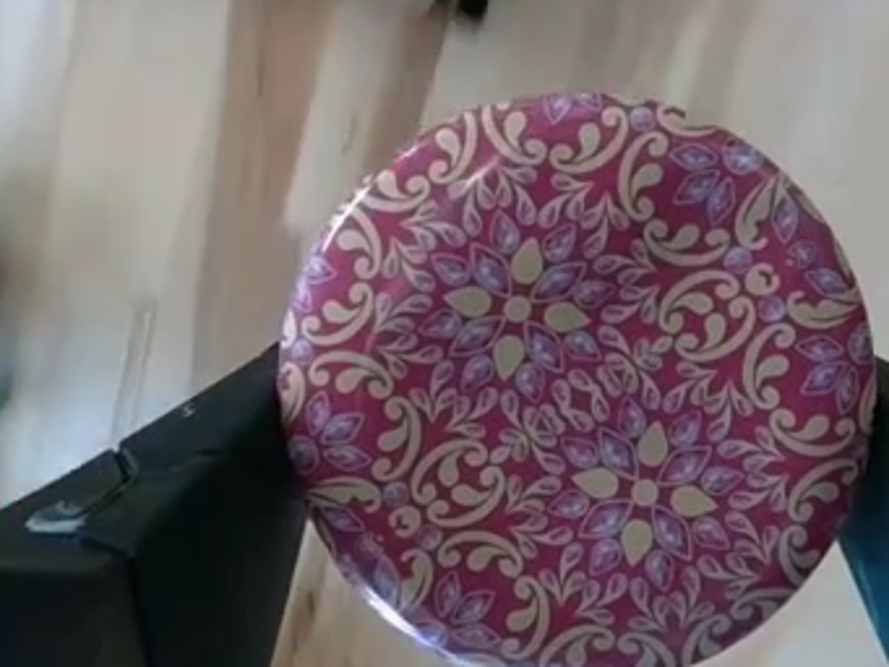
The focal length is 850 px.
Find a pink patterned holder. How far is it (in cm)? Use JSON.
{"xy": [582, 384], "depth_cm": 8.3}
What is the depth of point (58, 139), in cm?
33.4
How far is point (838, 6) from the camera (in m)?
0.257
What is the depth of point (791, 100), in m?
0.264
